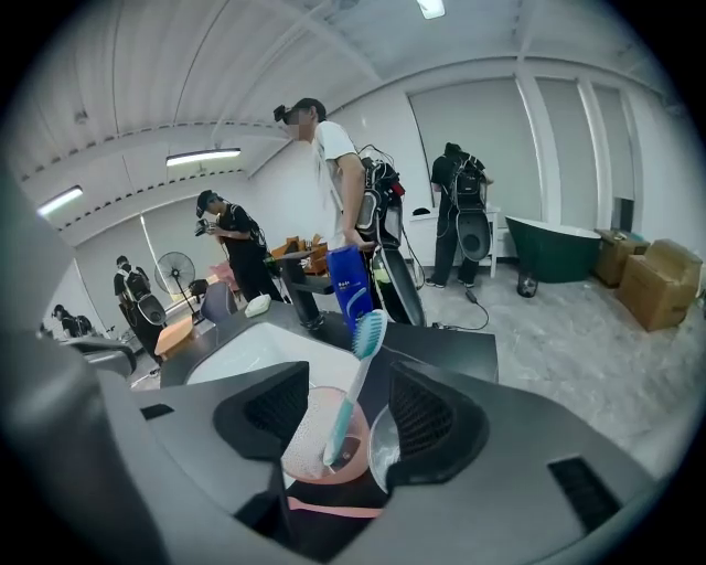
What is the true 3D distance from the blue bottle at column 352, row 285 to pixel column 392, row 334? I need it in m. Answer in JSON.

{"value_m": 0.13}

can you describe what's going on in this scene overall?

a gripper is in the foreground near a dark counter with a white basin, a toothbrush and some other small items. behind it, several people in caps with bulky gear on their backs are standing around a bright room. there's also a fan, a green tub and some cardboard boxes on the pale floor.

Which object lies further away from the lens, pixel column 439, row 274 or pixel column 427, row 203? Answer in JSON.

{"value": "pixel column 427, row 203"}

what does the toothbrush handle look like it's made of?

it looks like it's made of plastic.

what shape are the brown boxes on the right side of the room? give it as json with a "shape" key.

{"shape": "boxy, rectangular"}

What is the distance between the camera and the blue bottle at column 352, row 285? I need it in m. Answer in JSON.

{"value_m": 0.26}

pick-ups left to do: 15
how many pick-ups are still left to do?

there are 15 pick-ups left to do.

